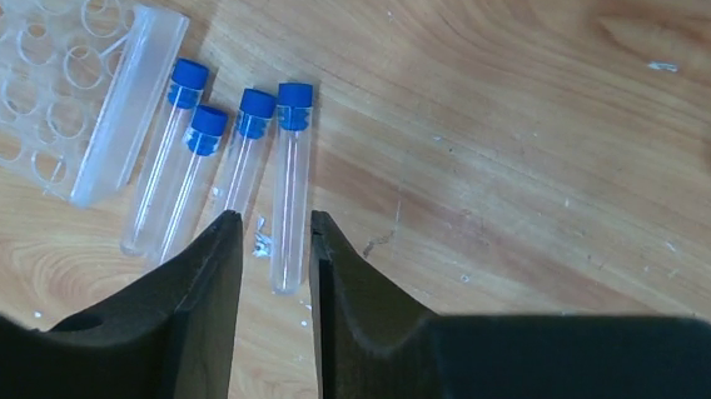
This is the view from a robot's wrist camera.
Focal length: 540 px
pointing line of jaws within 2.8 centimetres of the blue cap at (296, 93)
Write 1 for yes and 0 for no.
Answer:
1
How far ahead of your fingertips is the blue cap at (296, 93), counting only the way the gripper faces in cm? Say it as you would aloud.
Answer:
six centimetres
